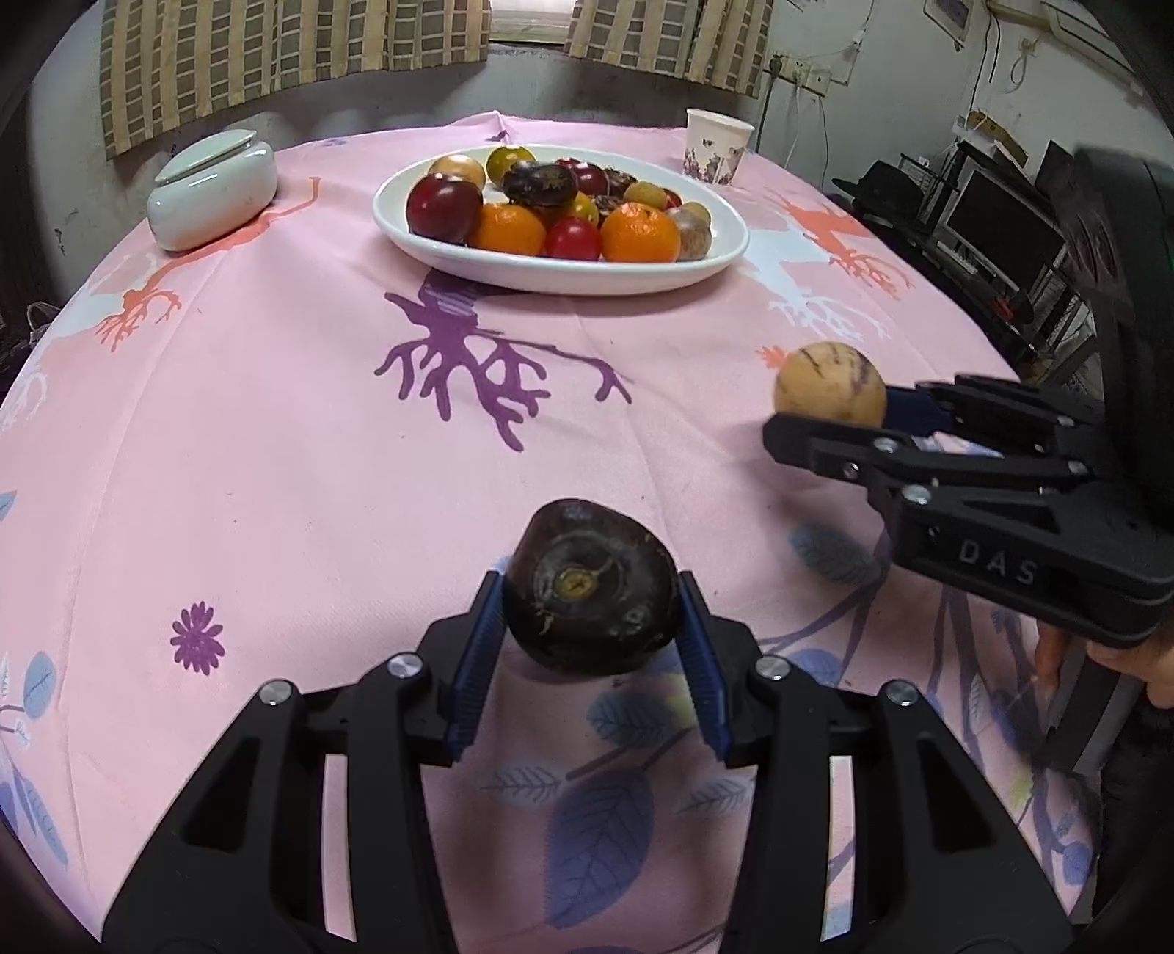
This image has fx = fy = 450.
The dark purple wrinkled fruit at (593, 601) is approximately 5 cm in width.
The depth at the white oval plate at (552, 276) is 20 cm.
